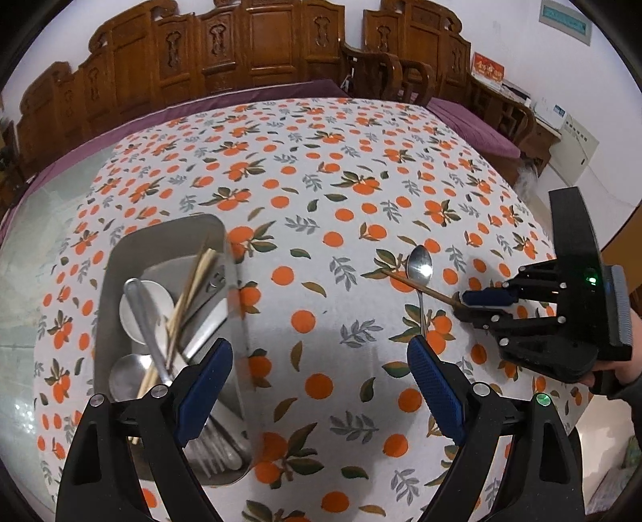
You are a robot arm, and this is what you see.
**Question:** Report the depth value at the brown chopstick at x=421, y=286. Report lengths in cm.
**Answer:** Roughly 22.9 cm from the viewpoint.

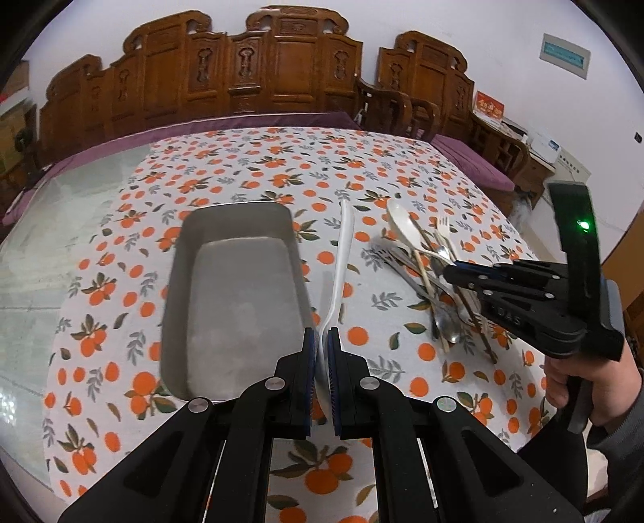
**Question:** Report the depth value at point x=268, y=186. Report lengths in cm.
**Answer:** Roughly 38.6 cm from the viewpoint.

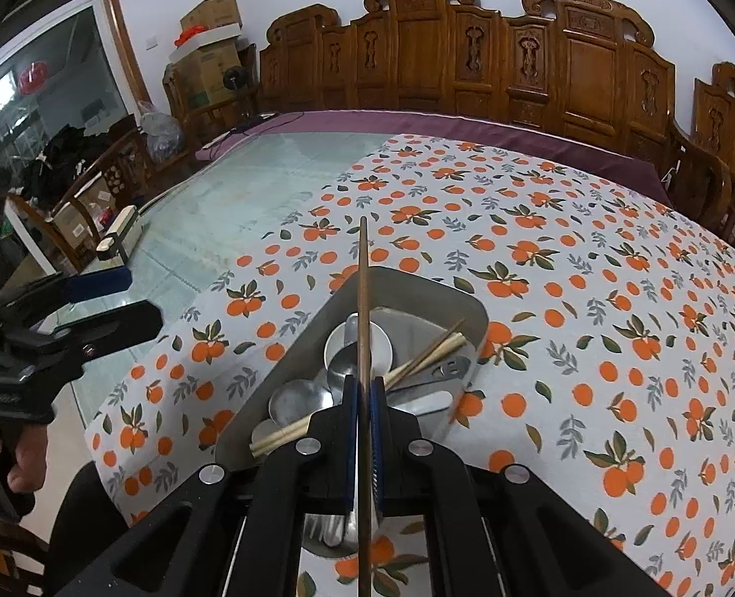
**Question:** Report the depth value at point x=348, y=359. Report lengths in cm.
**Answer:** Roughly 23.8 cm from the viewpoint.

